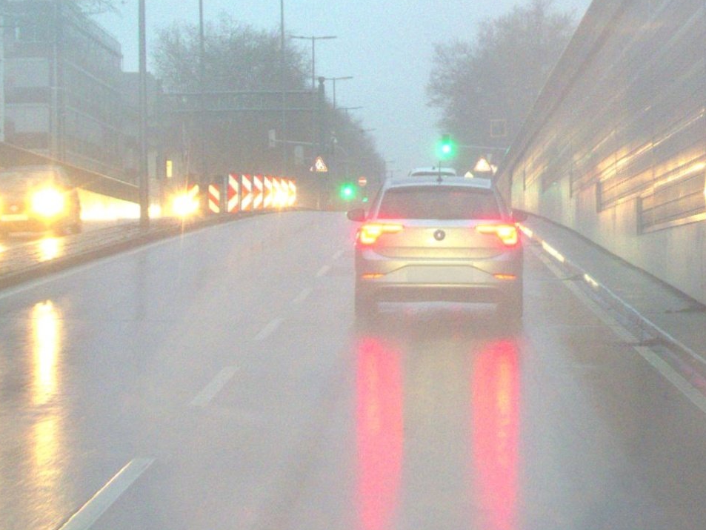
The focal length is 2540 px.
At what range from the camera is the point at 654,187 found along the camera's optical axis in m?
33.6

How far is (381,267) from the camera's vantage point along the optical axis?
961 inches

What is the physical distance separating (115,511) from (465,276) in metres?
12.9

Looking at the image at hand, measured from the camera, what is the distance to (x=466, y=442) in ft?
79.9

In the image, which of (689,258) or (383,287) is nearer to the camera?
(383,287)

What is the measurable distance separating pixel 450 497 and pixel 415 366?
129 cm

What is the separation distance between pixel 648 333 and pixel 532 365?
3.84 feet

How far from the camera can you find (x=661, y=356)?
21494mm

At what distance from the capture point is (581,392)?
79.5ft

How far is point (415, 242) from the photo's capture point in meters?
24.4

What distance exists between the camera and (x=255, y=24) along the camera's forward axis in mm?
66516

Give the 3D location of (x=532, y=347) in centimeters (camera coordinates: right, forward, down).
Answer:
(172, 2437, 78)

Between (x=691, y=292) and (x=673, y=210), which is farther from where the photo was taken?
(x=673, y=210)

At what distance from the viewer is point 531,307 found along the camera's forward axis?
24.4 m

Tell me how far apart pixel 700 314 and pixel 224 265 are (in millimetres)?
41002

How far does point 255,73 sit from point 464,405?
42.9 metres

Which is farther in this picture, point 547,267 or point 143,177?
point 143,177

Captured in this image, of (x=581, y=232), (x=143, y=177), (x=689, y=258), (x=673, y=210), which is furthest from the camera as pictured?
(x=143, y=177)

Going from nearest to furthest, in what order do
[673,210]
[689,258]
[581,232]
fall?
[581,232] < [689,258] < [673,210]

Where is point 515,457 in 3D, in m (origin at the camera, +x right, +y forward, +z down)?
(1.56, 24.34, 1.83)

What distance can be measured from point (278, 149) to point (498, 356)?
52357mm

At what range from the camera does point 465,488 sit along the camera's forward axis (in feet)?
79.8

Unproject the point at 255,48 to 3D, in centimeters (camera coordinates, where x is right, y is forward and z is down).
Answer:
(-256, 6659, -563)
